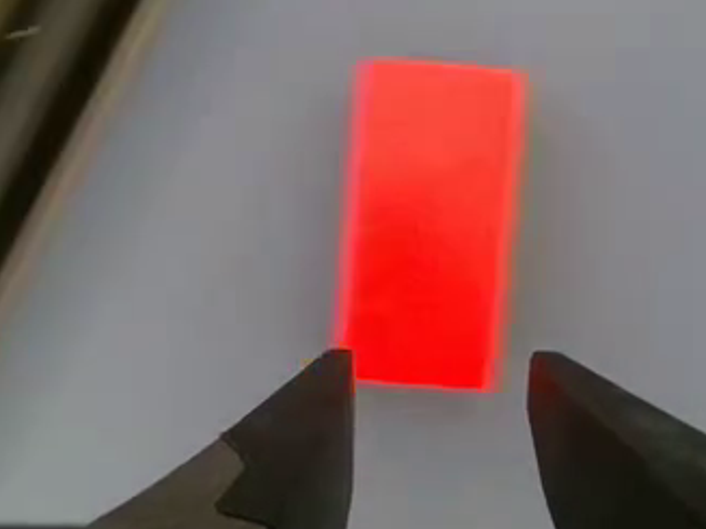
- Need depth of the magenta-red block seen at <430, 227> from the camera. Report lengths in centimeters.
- 12.6cm
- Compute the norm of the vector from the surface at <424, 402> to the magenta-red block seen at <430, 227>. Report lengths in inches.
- 1.6in
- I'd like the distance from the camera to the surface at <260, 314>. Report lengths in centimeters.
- 14.6cm
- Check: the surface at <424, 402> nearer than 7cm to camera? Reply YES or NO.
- NO
